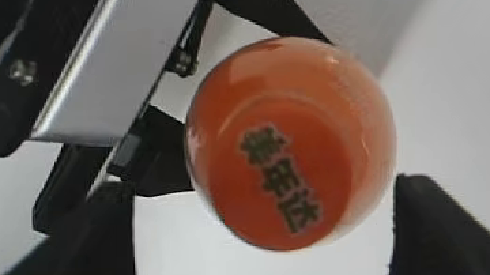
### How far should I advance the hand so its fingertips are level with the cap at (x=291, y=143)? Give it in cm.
approx. 0.9 cm

